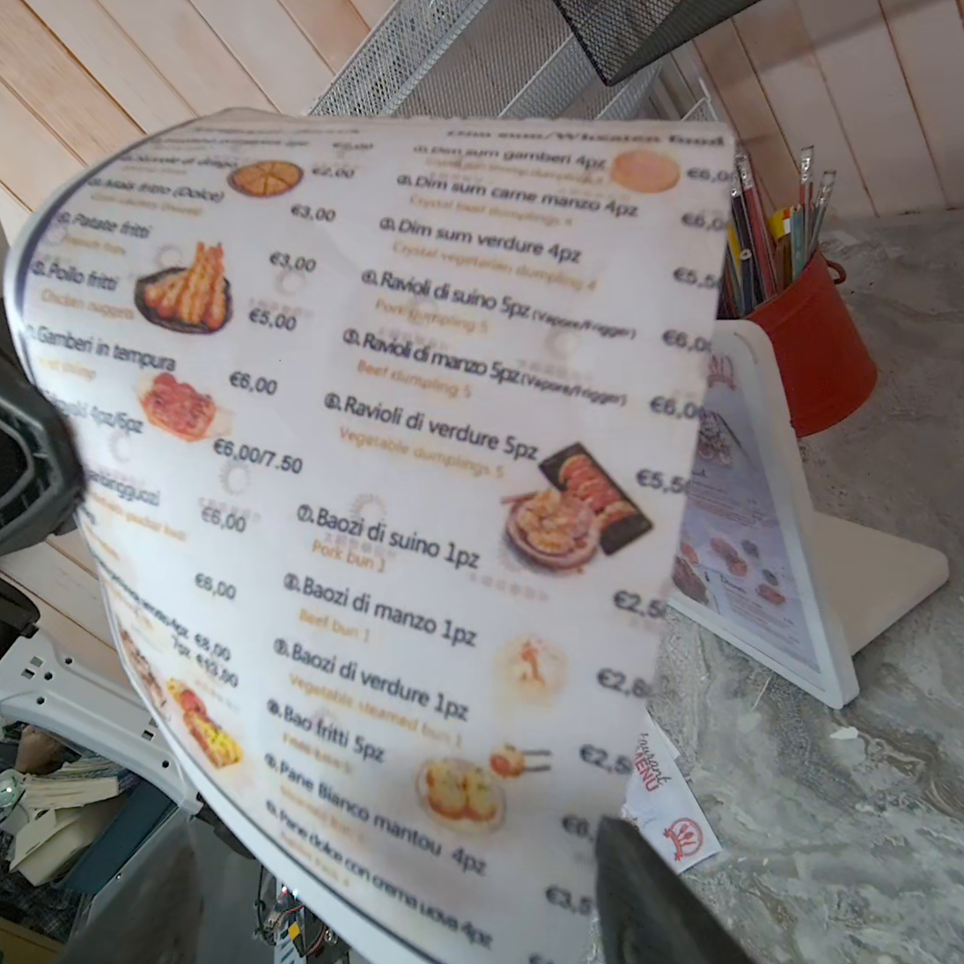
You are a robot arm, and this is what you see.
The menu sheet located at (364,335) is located 8 centimetres from the end effector's fingertips.
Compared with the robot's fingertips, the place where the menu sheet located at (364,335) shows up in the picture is higher.
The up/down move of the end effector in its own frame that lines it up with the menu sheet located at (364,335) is 7 centimetres up.
